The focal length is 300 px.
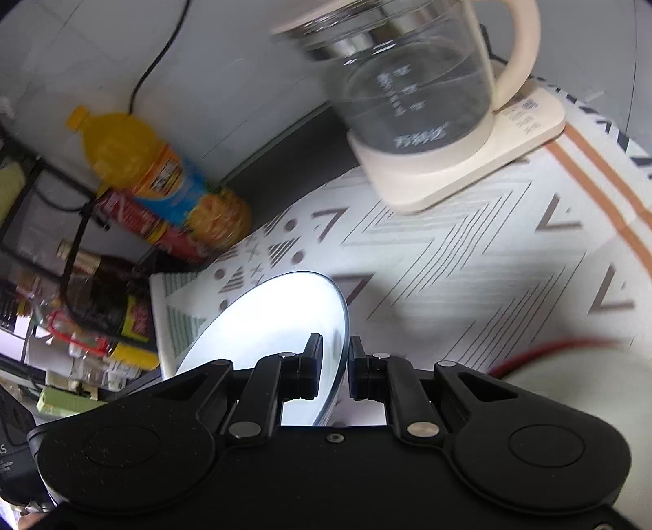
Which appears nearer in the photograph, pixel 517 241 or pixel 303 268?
pixel 517 241

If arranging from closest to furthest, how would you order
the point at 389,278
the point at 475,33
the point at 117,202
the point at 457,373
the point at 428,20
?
1. the point at 457,373
2. the point at 428,20
3. the point at 475,33
4. the point at 389,278
5. the point at 117,202

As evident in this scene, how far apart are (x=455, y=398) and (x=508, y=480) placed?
32mm

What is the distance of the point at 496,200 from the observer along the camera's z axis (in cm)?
22.9

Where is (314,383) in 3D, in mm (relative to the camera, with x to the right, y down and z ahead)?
(-7, 39, 99)

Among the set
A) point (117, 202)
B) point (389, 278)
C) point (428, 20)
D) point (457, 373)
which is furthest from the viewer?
point (117, 202)

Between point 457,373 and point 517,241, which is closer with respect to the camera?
point 457,373

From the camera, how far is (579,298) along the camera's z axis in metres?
0.165

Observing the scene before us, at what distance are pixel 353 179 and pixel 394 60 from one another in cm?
16.8

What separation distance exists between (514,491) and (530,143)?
272mm

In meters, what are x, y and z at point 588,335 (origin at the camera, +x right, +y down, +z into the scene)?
(0.176, 0.046, 0.152)

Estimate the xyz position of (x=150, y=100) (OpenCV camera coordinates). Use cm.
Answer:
(-21.8, -20.0, 27.0)

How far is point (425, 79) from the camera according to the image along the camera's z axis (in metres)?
0.166

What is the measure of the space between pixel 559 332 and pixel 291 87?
1.221 ft

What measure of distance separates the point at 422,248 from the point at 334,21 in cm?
18.9

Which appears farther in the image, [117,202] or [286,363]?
[117,202]

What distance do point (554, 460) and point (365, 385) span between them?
0.066 m

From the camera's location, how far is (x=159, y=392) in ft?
0.226

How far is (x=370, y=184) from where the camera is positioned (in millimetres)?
306

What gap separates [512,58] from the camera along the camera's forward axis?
184 millimetres

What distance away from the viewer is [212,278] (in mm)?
381

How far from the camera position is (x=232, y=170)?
391mm

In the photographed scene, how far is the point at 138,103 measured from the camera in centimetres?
26.5
